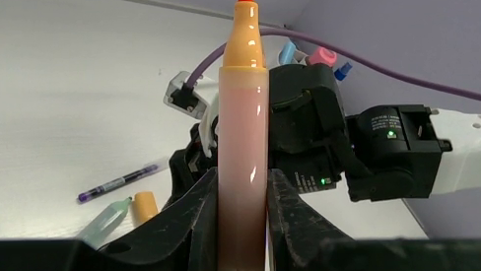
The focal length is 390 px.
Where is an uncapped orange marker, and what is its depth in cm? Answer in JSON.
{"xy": [243, 147], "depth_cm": 11.1}
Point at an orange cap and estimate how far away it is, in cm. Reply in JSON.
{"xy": [145, 206], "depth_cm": 46.9}
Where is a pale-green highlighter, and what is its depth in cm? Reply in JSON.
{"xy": [105, 221], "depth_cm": 42.8}
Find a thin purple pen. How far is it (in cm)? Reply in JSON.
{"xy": [121, 182], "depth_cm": 47.6}
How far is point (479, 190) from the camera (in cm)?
78.8
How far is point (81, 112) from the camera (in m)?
0.516
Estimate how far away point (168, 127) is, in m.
0.588
